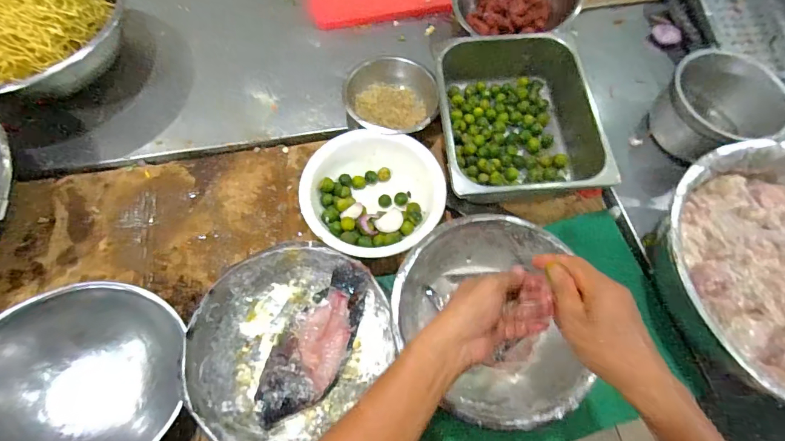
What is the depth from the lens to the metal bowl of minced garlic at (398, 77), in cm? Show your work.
Edge pixels: (341, 94), (438, 94)
True size across the line of sight ≈ 18.0 cm
Size in the image = 438 - 341 = 97 px
Focal length ≈ 390 px
Depth = focal length · true size / size in the image = 390 · 18.0 / 97 = 72.4 cm
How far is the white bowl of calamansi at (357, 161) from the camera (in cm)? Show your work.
Edge pixels: (297, 191), (447, 191)
True size across the line of sight ≈ 25.5 cm
Size in the image = 447 - 297 = 150 px
Depth = focal length · true size / size in the image = 390 · 25.5 / 150 = 66.3 cm
